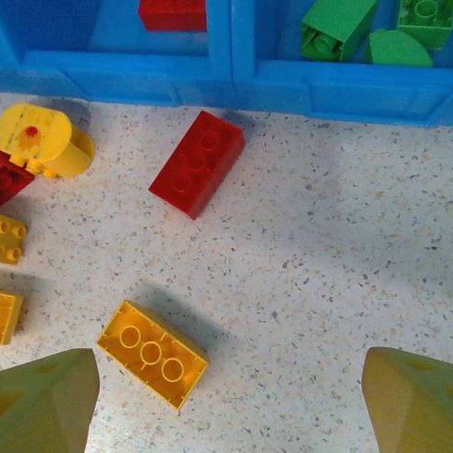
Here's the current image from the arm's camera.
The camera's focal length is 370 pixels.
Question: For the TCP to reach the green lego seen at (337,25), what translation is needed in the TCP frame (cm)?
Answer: right: 6.5, up: 8.5 and forward: 18.2

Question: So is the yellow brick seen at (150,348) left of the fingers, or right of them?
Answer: left

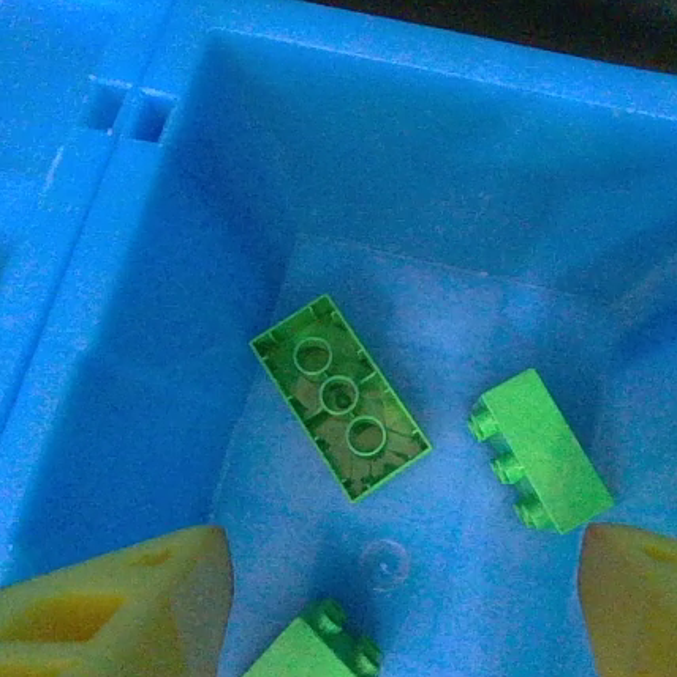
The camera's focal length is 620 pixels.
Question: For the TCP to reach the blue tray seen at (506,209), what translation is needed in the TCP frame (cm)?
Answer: right: 3.1, up: 2.2 and forward: 11.0

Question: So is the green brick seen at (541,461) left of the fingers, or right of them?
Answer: right

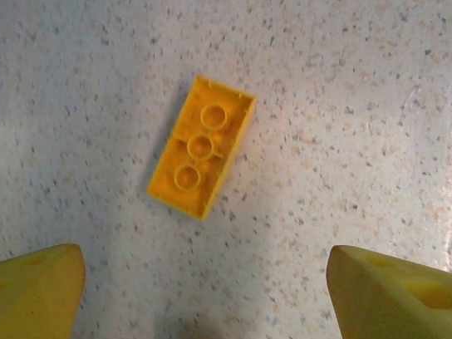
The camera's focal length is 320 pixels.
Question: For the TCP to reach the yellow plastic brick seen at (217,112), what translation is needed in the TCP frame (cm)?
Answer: right: 0.6, up: 1.5 and forward: 8.1

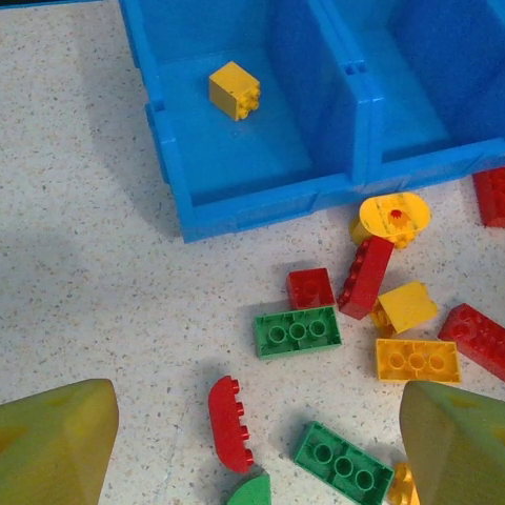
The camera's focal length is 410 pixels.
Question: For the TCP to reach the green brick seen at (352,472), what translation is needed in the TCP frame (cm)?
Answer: right: 6.7, down: 19.2 and forward: 11.5

